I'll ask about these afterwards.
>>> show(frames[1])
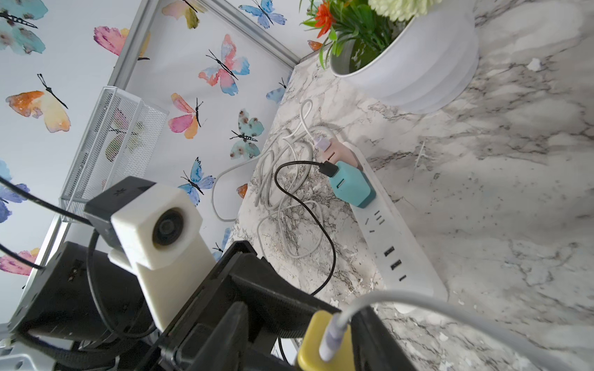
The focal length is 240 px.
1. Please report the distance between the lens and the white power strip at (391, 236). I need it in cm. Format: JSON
{"value_cm": 24.2}
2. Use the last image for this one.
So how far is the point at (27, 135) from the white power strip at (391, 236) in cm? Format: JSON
{"value_cm": 78.8}
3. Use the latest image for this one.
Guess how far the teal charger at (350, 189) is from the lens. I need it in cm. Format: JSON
{"value_cm": 25.8}
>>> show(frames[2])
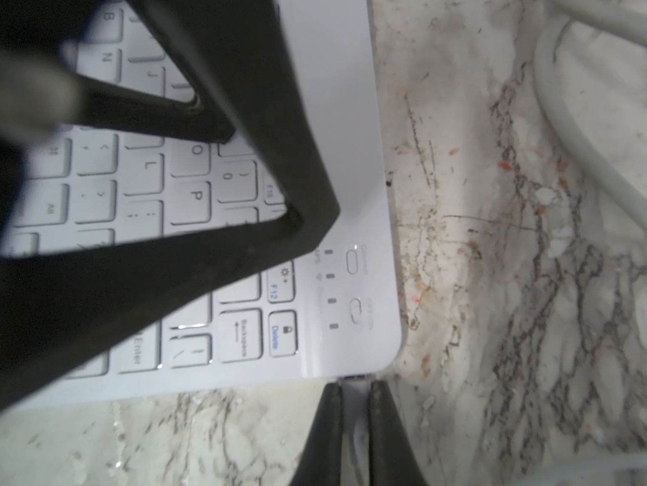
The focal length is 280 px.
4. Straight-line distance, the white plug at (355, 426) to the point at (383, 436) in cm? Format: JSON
{"value_cm": 2.7}
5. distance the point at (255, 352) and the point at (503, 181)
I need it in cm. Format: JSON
{"value_cm": 11.1}
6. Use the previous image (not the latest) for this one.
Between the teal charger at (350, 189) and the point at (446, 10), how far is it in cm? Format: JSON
{"value_cm": 16.3}
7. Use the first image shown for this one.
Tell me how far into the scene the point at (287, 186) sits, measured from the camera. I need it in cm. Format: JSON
{"value_cm": 50.8}
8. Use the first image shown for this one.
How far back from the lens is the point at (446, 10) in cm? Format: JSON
{"value_cm": 18.7}
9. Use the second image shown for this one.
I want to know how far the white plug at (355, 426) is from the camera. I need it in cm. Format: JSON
{"value_cm": 9.4}
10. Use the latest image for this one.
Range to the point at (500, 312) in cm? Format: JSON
{"value_cm": 10.0}
